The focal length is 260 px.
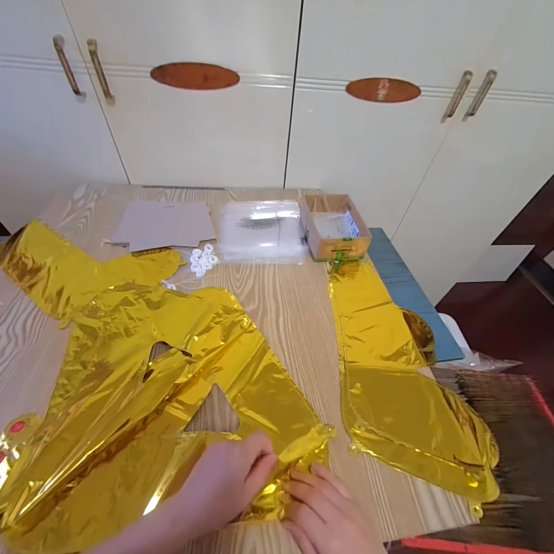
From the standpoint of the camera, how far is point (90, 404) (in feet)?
1.16

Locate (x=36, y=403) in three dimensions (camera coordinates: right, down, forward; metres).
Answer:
(-0.344, 0.181, 0.371)

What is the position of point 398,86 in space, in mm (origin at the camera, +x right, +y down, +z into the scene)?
(312, -490, 666)

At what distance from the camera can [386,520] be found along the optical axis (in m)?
0.32

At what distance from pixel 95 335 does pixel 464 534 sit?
0.78 metres

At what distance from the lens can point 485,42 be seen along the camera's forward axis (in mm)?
625

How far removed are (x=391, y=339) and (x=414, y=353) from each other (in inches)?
1.72

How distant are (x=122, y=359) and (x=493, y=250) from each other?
232.1 cm

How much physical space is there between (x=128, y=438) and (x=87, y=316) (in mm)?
231

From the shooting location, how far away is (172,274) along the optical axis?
0.55m

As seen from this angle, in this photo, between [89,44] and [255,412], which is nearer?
[255,412]

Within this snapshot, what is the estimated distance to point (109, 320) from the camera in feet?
1.53

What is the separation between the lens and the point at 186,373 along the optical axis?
400 millimetres

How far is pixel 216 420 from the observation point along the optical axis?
0.38 metres

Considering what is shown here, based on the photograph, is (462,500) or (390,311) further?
(390,311)

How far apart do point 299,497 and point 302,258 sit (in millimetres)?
438

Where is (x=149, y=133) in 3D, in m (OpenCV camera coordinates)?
(-0.343, -0.385, 0.698)

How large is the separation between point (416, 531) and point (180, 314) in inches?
17.72

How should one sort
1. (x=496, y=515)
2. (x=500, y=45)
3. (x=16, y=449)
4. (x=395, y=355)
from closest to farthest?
(x=16, y=449) → (x=395, y=355) → (x=496, y=515) → (x=500, y=45)

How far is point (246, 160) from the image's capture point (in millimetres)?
780

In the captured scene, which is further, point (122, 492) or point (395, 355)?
point (395, 355)

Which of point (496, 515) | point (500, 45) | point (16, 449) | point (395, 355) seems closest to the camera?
point (16, 449)

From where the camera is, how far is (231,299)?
0.51 m
